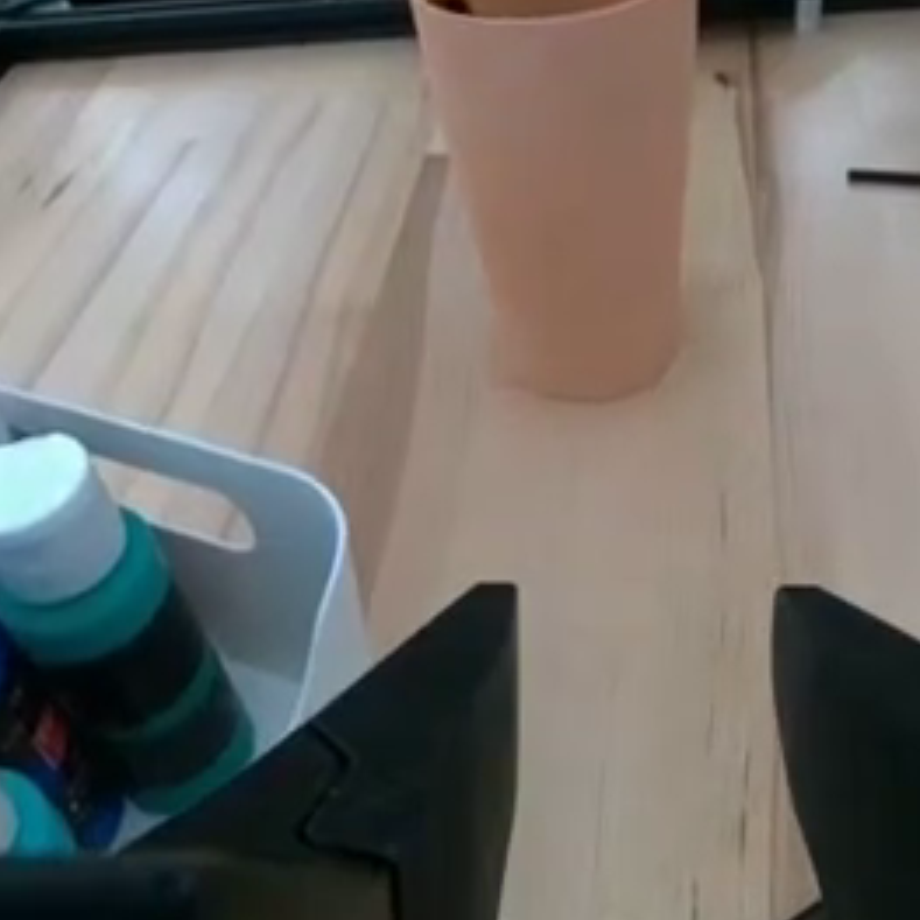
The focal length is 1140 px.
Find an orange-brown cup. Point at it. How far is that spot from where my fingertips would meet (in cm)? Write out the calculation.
Where the fingertips would meet: pixel (653, 645), depth ≈ 11.0 cm
Orange-brown cup: pixel (557, 141), depth ≈ 29.0 cm
Forward = object depth - fingertip depth = 29.0 - 11.0 = 18.0 cm
Right of the fingertips ≈ -0.8 cm
Down from the fingertips ≈ -9.7 cm
Straight-line distance = sqrt(forward^2 + right^2 + down^2) = sqrt(18.0^2 + (-0.8)^2 + (-9.7)^2) = 20.5 cm
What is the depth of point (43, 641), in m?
0.222
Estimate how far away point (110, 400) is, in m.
0.391
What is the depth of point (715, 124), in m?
0.481
